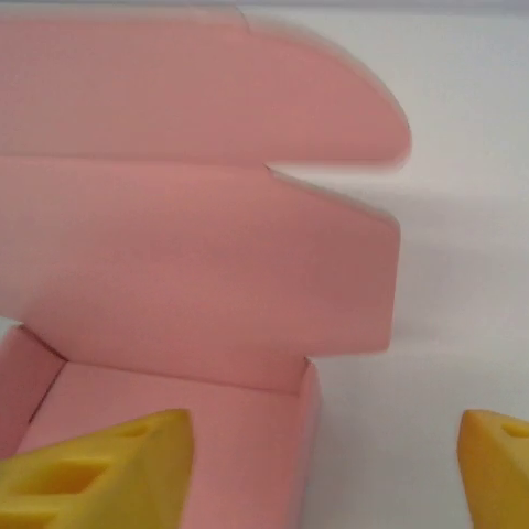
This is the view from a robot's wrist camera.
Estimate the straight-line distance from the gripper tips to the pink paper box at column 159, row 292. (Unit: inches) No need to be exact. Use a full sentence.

Measured from the fingertips, the pink paper box at column 159, row 292 is 3 inches away.

